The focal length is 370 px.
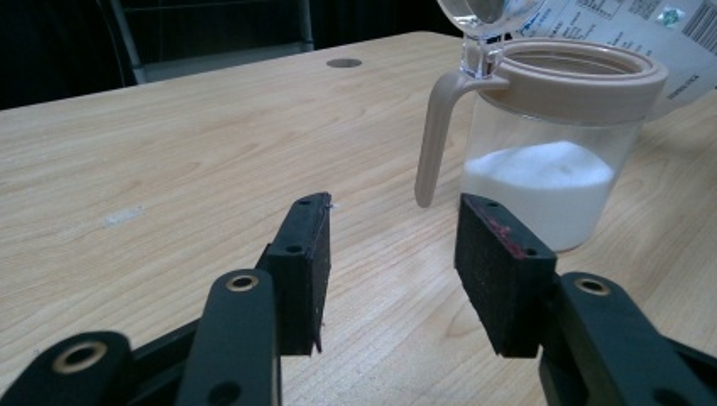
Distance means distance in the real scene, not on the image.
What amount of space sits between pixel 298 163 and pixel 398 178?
0.078 meters

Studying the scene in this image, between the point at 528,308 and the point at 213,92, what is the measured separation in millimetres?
417

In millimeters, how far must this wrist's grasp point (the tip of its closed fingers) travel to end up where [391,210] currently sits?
119

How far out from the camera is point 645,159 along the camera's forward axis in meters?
0.280

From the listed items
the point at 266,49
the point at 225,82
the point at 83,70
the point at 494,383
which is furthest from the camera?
the point at 266,49

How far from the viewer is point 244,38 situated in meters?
1.573

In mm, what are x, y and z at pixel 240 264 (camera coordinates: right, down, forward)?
(-62, 32, 194)

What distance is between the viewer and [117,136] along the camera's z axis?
1.053 feet

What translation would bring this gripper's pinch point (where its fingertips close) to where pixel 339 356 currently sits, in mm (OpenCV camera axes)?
(-18, 55, 38)

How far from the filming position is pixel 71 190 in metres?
0.252

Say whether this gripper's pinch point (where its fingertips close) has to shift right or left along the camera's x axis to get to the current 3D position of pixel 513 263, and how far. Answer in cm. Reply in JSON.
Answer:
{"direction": "right", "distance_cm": 2.0}

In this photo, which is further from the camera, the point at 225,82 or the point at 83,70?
the point at 83,70

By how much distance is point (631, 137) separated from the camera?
16.5cm

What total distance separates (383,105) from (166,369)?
344 millimetres

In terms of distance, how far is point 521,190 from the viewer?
0.596 ft

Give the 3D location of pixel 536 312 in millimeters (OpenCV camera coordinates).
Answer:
(36, 22, 73)

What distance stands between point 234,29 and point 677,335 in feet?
5.657

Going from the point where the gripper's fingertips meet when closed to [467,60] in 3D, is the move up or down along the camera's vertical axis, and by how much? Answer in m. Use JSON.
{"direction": "up", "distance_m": 0.070}

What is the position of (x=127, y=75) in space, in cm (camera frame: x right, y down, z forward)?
(-89.5, -49.6, 140.9)

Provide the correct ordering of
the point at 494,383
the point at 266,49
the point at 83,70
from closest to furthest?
the point at 494,383, the point at 83,70, the point at 266,49

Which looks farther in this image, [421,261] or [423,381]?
[421,261]

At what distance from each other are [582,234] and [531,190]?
0.147ft

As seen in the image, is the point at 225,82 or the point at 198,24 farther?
the point at 198,24

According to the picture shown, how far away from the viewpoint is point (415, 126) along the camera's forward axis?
0.336 metres

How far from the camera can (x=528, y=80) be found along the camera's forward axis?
153 millimetres

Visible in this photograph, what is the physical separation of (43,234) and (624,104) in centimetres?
30.7

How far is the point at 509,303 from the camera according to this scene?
0.242 ft
